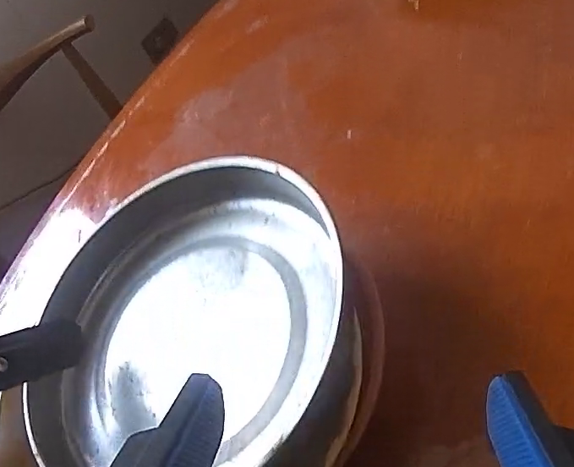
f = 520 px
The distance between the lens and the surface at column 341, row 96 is 279 mm.
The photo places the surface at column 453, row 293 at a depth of 180 mm.
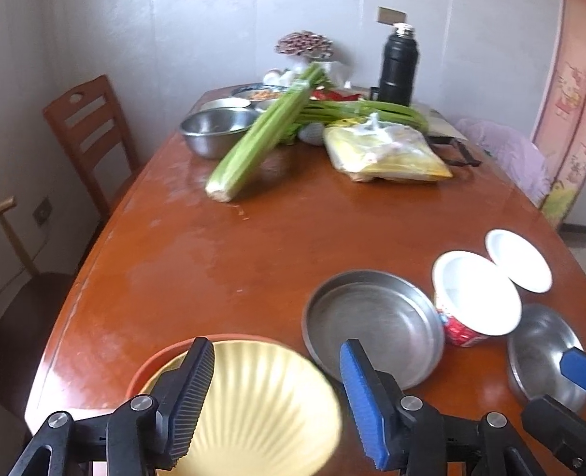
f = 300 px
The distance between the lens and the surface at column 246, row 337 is 253 mm.
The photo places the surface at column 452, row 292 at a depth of 307 mm.
